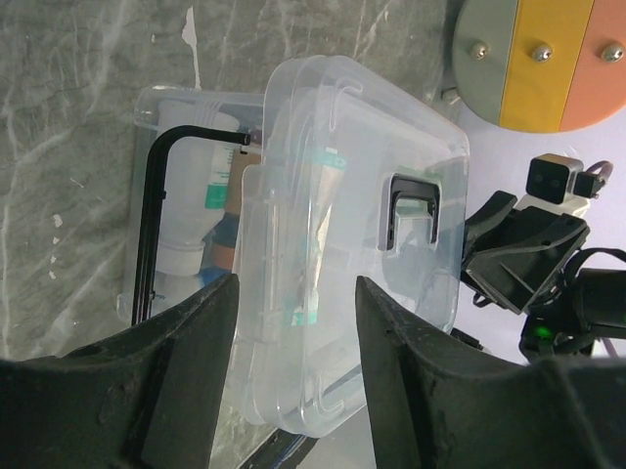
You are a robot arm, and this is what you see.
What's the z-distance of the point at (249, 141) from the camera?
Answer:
Roughly 0.166 metres from the viewpoint.
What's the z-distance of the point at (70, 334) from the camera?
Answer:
Roughly 0.225 metres from the viewpoint.
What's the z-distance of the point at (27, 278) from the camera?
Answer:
Roughly 0.198 metres from the viewpoint.
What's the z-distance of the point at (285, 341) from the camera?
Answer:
Roughly 0.170 metres from the viewpoint.
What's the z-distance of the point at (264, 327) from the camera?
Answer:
Roughly 0.164 metres from the viewpoint.
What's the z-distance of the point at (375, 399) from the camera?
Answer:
Roughly 0.099 metres from the viewpoint.
